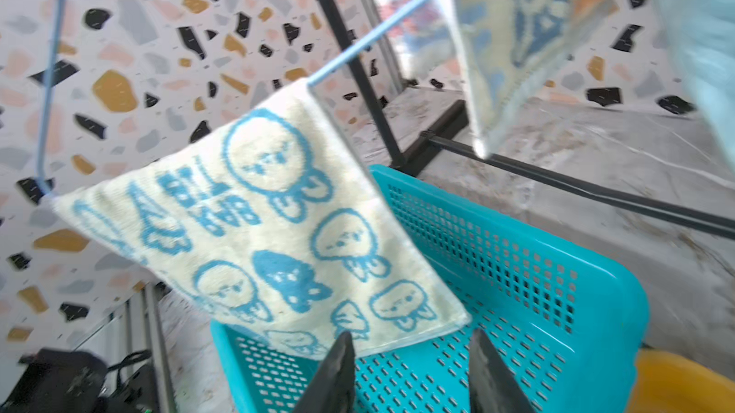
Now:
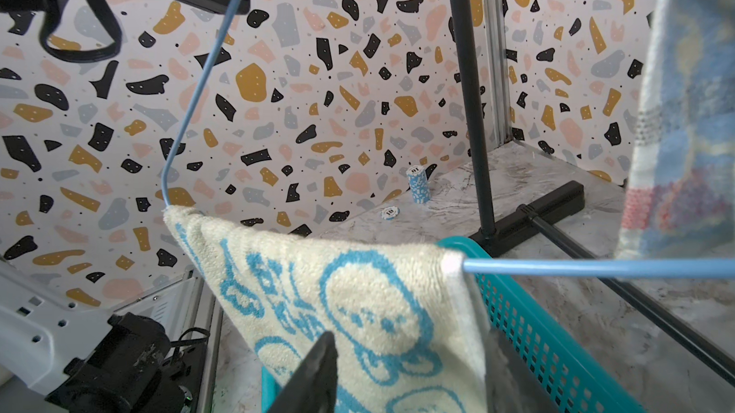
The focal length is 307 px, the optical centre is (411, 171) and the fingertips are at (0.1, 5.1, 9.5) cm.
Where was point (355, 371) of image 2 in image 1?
[276, 223]
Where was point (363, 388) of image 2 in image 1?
[288, 237]
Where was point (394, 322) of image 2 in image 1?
[282, 152]
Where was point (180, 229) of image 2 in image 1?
[80, 204]
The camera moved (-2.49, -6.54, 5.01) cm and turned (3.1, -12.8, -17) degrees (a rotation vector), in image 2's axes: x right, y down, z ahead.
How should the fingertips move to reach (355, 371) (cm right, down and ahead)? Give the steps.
Same point in image 1: (276, 223)
Lens distortion: small
With the camera's turn undone = (276, 223) rotated by (-3.1, 12.8, 17) degrees = (339, 206)
Parallax in y = 206 - 371 = -165 px
Pixels from centre = 206 - 171 = 35 px
Depth = (focal length · move down - pixels from centre · move ahead) / parallax = (307 · (-6.54) - 35 · 5.01) / (-165) = (-2007.78 - 175.35) / (-165) = -2183.13 / (-165) = 13.2 cm
Right of the camera ≈ -2.4 cm
Down from the camera ≈ 8.0 cm
Offset = (right, down, depth) - fingertips = (-2.4, 8.0, 13.2) - (0.1, 5.1, 9.5) = (-2.5, 2.9, 3.7) cm
Between the fingers? no
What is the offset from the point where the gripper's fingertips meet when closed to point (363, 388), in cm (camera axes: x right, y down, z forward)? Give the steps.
Same point in image 1: (288, 237)
Lens distortion: small
With the camera's turn undone = (288, 237) rotated by (-3.1, 12.8, 17) degrees = (345, 222)
Parallax in y = 222 - 388 = -166 px
Pixels from centre = 222 - 171 = 51 px
Depth = (focal length · move down - pixels from centre · move ahead) / parallax = (307 · (-6.54) - 51 · 5.01) / (-166) = (-2007.78 - 255.51) / (-166) = -2263.29 / (-166) = 13.6 cm
Right of the camera ≈ -2.1 cm
Down from the camera ≈ 9.0 cm
Offset = (right, down, depth) - fingertips = (-2.1, 9.0, 13.6) - (0.1, 5.1, 9.5) = (-2.2, 3.9, 4.1) cm
Between the fingers? no
